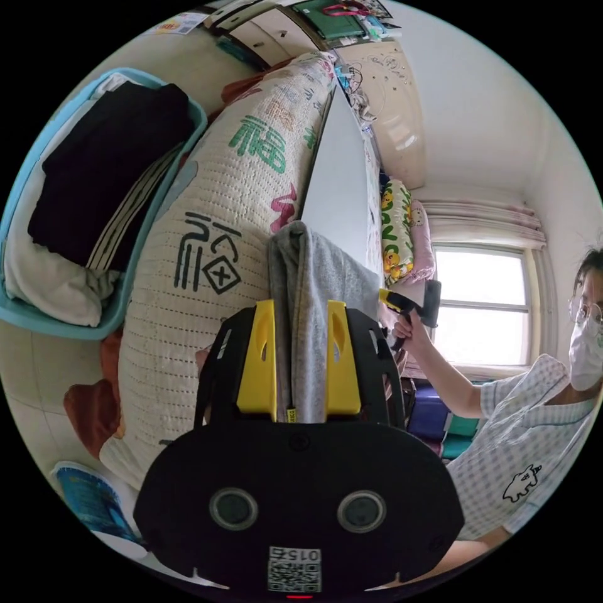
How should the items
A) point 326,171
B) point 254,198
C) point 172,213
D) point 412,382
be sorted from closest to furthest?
point 172,213, point 254,198, point 326,171, point 412,382

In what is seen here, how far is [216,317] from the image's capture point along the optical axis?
155 mm

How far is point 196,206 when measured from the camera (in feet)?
0.465

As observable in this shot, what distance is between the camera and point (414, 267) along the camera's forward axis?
4.893 ft

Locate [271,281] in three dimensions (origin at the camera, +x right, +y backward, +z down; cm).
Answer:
(-3.6, -20.4, -2.9)

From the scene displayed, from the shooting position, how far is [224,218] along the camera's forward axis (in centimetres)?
15.9

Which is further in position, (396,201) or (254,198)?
(396,201)

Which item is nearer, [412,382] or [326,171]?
[326,171]

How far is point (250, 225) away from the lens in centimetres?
18.4

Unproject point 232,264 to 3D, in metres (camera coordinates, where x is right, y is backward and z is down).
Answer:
(-0.070, -0.167, -0.042)

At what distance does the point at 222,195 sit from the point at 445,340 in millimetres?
2550

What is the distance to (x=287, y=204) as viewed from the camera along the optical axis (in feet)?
0.792

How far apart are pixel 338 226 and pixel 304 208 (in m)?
0.153

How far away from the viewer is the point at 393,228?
1387 mm

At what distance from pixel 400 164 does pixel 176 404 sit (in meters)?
2.773

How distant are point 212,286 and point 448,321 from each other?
2.537 metres

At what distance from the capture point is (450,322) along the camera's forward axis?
1.769 m

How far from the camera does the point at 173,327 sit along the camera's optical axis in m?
0.130

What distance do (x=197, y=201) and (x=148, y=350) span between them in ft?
0.492

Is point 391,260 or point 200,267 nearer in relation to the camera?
point 200,267

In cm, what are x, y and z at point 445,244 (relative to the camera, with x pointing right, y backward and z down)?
(187.5, -177.5, -81.7)

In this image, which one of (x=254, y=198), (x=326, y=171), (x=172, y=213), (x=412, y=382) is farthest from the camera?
(x=412, y=382)

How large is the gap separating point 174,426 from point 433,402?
69.13 inches
